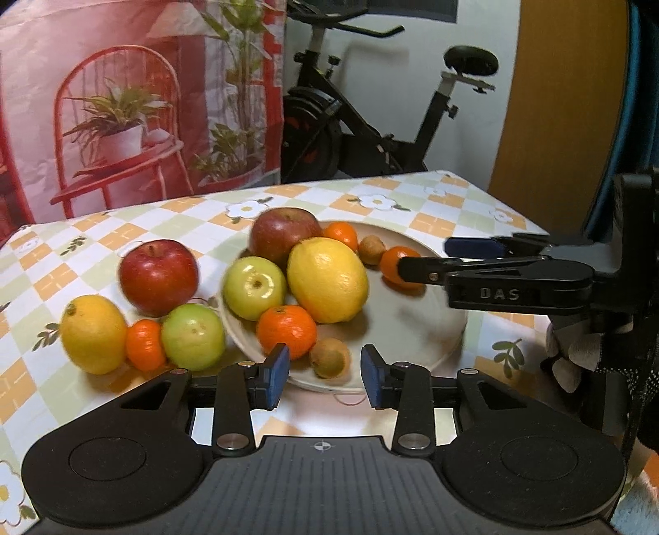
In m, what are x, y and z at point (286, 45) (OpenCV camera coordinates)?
(-0.162, -1.040, 1.072)

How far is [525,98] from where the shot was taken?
0.550 m

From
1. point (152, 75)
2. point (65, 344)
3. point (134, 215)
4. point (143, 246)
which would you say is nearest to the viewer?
point (65, 344)

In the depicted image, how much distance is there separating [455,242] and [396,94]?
1.295 m

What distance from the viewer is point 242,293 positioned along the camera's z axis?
0.687 ft

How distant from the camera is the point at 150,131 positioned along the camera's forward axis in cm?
71.8

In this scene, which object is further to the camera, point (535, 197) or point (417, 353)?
point (535, 197)

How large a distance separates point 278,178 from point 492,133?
1.001 m

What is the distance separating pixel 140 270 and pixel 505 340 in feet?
0.979

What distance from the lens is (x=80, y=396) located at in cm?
16.4

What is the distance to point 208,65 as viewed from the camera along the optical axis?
2.529ft

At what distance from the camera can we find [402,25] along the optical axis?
3.292 ft

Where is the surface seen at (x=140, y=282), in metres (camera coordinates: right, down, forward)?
(-0.135, 0.002, 0.199)

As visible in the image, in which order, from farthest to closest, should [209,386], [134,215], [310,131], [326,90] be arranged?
[310,131], [326,90], [134,215], [209,386]

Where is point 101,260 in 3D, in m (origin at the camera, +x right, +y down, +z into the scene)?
(-0.260, -0.022, 0.293)

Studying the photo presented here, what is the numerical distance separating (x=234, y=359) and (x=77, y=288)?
8.33 inches

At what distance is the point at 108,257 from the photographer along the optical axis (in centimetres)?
29.9

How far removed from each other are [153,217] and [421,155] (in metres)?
1.019

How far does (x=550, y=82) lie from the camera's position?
0.481 metres

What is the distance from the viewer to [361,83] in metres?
1.270

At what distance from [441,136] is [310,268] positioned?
1.330 m

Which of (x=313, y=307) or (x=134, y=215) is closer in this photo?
(x=313, y=307)

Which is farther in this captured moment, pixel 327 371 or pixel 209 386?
pixel 327 371
